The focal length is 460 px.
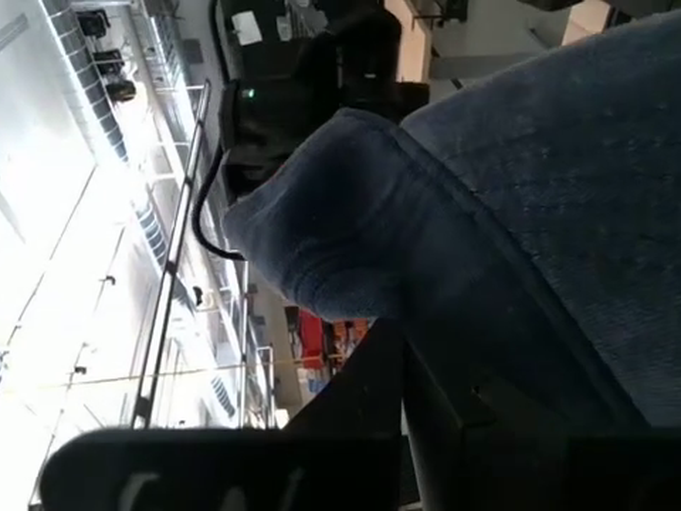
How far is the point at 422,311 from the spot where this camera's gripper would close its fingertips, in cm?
3.5

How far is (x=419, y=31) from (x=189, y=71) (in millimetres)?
3687

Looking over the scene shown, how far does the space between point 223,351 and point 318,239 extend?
202.79 inches

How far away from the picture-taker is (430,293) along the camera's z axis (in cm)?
14.3

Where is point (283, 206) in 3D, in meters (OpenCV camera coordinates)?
(-0.018, -0.016, 0.149)

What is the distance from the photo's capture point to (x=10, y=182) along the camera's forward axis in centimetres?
304.4

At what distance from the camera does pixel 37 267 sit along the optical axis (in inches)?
124.60

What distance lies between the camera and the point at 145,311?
4.299 meters

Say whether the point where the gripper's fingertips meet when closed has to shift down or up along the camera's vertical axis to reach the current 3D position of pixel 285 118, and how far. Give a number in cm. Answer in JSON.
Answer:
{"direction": "up", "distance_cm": 11.2}

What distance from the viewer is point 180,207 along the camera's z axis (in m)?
4.693

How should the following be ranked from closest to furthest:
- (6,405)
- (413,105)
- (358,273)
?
(358,273) < (413,105) < (6,405)

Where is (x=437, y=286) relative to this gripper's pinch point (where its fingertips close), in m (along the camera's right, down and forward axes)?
(0.016, -0.011, 0.033)

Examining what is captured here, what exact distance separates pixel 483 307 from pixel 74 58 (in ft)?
14.452

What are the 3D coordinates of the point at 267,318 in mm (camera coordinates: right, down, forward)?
(-800, 699, 5116)

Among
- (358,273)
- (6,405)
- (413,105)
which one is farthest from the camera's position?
(6,405)

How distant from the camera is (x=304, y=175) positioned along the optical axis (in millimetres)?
149

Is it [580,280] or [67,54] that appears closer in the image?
[580,280]

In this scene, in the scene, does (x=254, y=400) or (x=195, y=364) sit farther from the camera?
(x=254, y=400)

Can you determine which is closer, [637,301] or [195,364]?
[637,301]

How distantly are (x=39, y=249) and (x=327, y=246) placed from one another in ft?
12.073

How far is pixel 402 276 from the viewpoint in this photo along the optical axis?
147mm

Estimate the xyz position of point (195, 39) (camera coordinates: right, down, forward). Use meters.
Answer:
(-1.512, -2.260, 4.855)

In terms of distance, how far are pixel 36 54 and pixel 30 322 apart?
77.10 inches

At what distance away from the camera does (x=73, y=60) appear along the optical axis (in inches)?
143.82

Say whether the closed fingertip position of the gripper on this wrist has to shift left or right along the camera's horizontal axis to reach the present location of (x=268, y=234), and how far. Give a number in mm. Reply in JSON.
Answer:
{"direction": "left", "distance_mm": 38}

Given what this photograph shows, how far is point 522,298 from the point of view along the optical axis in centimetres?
13.4

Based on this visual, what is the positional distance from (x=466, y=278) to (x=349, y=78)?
0.241m
